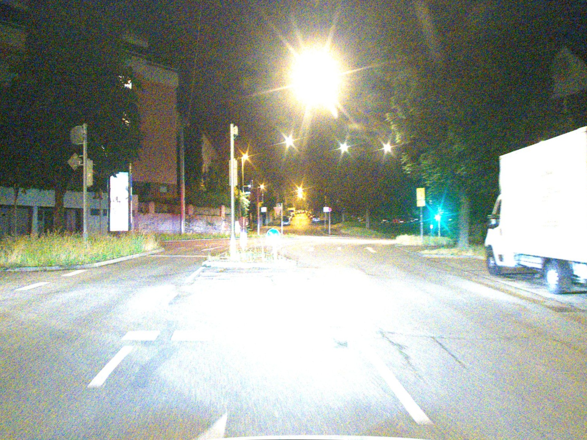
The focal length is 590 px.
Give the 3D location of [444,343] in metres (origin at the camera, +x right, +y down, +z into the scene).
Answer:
(1.88, 1.47, 7.42)

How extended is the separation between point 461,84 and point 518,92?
2434 mm

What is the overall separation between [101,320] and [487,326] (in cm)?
571

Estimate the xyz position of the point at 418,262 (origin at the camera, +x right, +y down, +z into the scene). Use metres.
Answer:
(4.34, 1.40, 20.59)

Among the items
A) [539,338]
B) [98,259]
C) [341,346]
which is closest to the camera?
[341,346]

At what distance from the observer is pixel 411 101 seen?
22328 mm

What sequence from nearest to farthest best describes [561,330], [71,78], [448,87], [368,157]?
[561,330], [448,87], [71,78], [368,157]

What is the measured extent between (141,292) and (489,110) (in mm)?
14615

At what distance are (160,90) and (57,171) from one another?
2365cm

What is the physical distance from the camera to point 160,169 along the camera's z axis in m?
50.9

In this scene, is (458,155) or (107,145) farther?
(107,145)

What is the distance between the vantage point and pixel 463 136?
2136 cm

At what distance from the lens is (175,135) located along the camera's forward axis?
52.4m

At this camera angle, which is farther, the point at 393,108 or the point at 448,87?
the point at 393,108

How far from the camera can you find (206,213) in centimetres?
5058

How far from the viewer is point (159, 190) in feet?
166

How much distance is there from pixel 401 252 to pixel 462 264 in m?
7.05

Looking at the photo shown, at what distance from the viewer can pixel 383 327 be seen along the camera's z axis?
27.6 feet

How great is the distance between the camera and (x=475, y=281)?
14.4 meters

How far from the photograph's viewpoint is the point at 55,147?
1061 inches

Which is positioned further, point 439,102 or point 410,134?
point 410,134

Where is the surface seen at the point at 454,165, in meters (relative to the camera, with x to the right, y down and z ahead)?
(6.25, -2.00, 23.03)

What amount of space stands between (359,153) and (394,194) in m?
6.55
